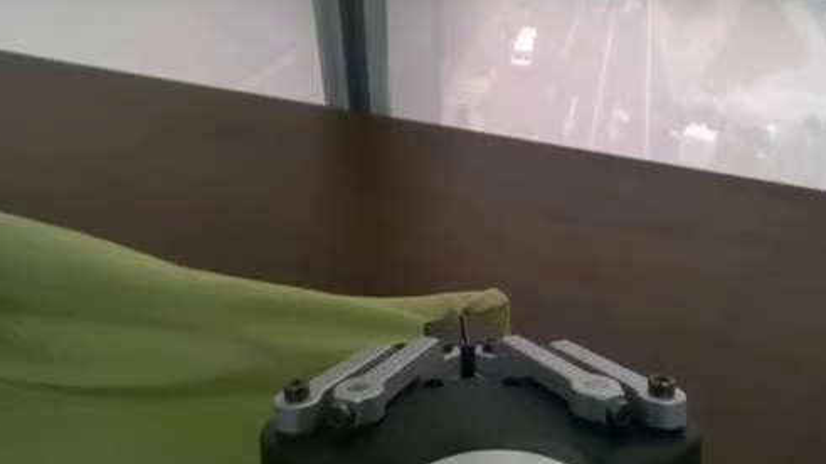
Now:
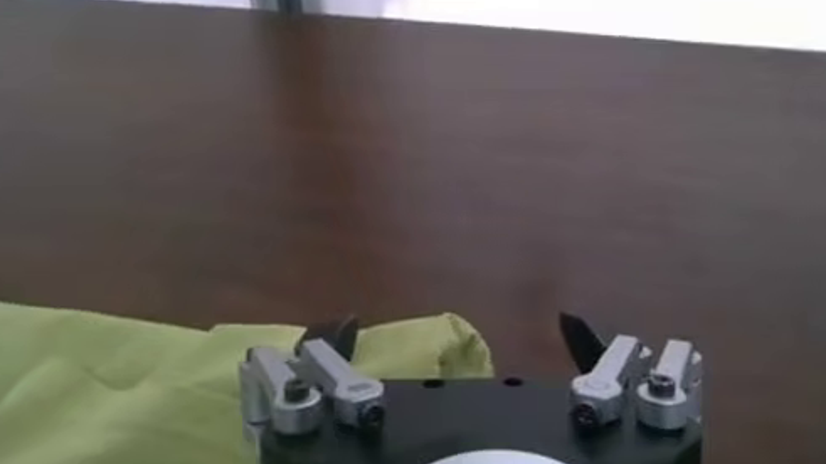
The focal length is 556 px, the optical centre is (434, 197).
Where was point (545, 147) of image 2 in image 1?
[601, 289]
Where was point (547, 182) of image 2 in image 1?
[602, 329]
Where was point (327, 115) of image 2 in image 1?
[393, 237]
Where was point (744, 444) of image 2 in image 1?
out of view
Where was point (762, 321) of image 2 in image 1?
out of view
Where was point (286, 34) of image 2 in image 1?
[358, 146]
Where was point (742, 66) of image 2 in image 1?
[799, 212]
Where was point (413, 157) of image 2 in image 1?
[473, 290]
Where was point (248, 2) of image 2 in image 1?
[320, 99]
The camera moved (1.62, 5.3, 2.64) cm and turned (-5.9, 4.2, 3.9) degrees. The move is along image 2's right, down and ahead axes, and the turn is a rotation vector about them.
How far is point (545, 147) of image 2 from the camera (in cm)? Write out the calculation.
Same point in image 1: (601, 289)
Lens distortion: small
Corrected for the turn = (601, 289) rotated by (5.9, -4.2, -3.9) degrees = (560, 220)
Shift in y = 220 − 147 = 73 px
Pixels from centre = 220 − 197 = 23 px
Depth = (focal length × move down − pixels from centre × move ahead) / shift = (556 × 5.3 − 23 × 2.64) / 73 = (2946.8 − 60.72) / 73 = 2886.08 / 73 = 39.5 cm
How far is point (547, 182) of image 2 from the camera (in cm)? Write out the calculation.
Same point in image 1: (602, 329)
Lens distortion: small
Corrected for the turn = (602, 329) rotated by (5.9, -4.2, -3.9) degrees = (562, 258)
Shift in y = 258 − 182 = 76 px
Pixels from centre = 258 − 197 = 61 px
Depth = (focal length × move down − pixels from centre × move ahead) / shift = (556 × 5.3 − 61 × 2.64) / 76 = (2946.8 − 161.04) / 76 = 2785.76 / 76 = 36.7 cm
